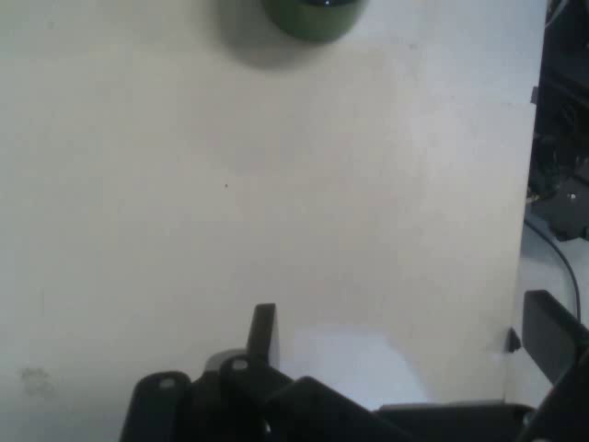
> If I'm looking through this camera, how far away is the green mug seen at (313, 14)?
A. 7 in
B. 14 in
B
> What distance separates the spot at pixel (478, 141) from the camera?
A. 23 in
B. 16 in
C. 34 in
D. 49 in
B
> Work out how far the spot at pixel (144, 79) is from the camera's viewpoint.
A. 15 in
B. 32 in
A
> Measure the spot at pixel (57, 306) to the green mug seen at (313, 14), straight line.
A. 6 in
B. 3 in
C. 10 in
C
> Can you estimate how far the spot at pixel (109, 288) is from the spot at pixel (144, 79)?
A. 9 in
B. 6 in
B
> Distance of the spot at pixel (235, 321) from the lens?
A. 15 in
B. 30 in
A
